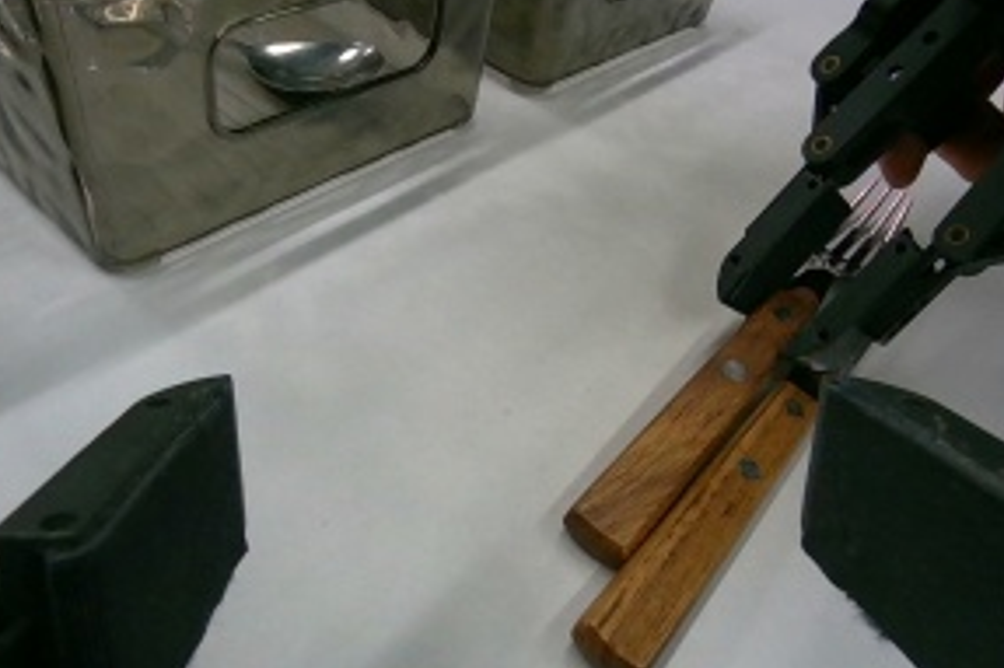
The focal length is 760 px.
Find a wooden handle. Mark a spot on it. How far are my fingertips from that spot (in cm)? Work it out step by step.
Where the fingertips would meet: at (529, 414), depth ≈ 11.4 cm
Wooden handle: at (627, 627), depth ≈ 14.6 cm
Forward = object depth − fingertip depth = 14.6 − 11.4 = 3.2 cm
Right of the fingertips ≈ 2.2 cm
Down from the fingertips ≈ 4.3 cm
Total distance = √(forward² + right² + down²) = √(3.2² + 2.2² + 4.3²) = 5.8 cm
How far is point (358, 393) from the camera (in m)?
0.191
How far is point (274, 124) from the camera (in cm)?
21.1
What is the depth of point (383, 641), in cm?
14.9
